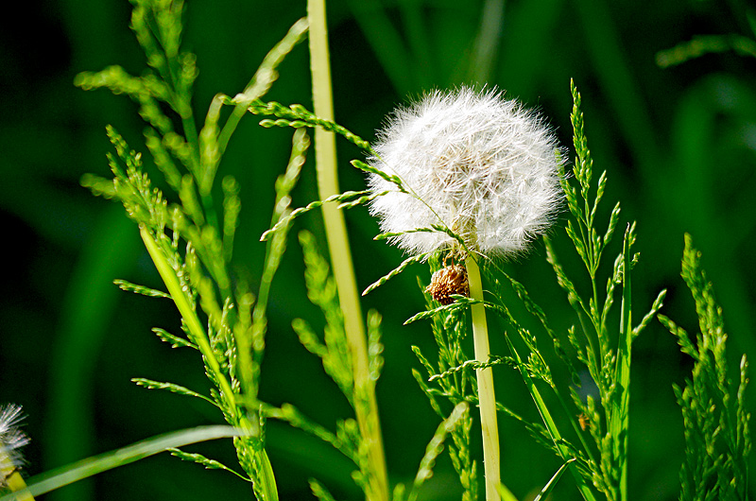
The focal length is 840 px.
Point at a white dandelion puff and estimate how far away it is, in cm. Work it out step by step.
Position in the image: (467, 172)
Edges: (372, 174), (558, 174)
Size in pixels = 558 - 372 = 186 px
Real size ≈ 4.7 cm
Depth = focal length * real size / size in pixels = 840 * 4.7 / 186 = 21.2 cm
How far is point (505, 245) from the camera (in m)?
0.205
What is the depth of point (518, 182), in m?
0.209
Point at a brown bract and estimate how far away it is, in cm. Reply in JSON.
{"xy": [448, 284], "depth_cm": 19.3}
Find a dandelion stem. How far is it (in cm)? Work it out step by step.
Position in the image: (484, 383)
Edges: (471, 256), (495, 500)
Size in pixels = sqrt((495 - 471)^2 + (500 - 256)^2) = 245 px
Real size ≈ 5.3 cm
Depth = focal length * real size / size in pixels = 840 * 5.3 / 245 = 18.2 cm
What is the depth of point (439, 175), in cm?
20.8
